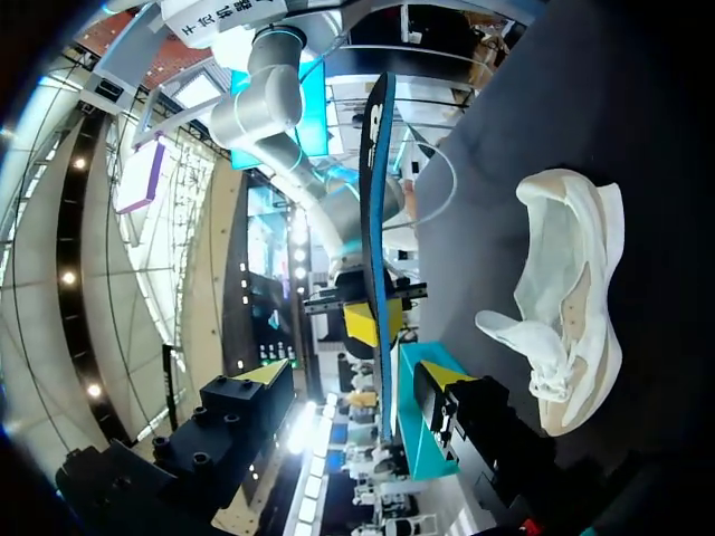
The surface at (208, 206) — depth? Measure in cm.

I'd say 510.5 cm.

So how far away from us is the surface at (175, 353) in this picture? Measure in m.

4.282 m from the camera.

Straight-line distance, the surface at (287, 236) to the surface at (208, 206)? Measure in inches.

About 95.1 in apart.

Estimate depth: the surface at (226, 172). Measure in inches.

Close to 214.9 in.

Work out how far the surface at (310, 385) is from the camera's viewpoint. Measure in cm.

It's about 693.8 cm away.

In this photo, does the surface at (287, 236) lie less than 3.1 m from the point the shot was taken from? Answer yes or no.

no

